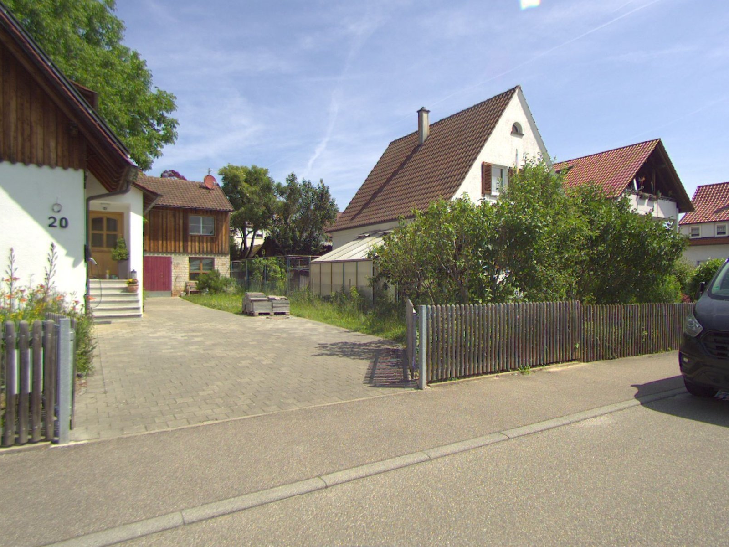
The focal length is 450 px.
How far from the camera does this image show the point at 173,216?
25.3 m

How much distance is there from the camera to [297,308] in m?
14.8

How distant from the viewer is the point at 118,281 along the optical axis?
1340 cm

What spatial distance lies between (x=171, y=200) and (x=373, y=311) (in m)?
16.7

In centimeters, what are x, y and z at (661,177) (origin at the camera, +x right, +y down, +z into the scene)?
(1965, -610, 2978)

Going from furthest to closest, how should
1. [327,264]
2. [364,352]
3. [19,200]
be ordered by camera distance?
[327,264], [19,200], [364,352]

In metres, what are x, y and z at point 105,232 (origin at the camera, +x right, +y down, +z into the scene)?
(-8.83, -1.34, 15.30)

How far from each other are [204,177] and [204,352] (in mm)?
22886

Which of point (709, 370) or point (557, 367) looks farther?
point (557, 367)

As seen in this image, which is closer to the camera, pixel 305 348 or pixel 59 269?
pixel 305 348

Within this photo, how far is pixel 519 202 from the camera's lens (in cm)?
866

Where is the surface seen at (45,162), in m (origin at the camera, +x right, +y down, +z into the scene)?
(-7.26, -2.42, 10.21)

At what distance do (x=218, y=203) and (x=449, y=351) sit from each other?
75.0ft

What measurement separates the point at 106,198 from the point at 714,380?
14934 mm

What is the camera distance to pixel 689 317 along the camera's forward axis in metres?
5.76

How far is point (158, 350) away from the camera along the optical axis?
7919 millimetres

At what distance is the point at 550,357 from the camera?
774cm

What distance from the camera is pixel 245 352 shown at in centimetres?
802

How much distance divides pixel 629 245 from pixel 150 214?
23075mm

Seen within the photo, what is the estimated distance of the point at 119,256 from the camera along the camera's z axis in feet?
44.6

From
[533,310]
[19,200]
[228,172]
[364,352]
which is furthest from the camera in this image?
[228,172]

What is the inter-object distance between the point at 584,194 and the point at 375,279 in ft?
23.9
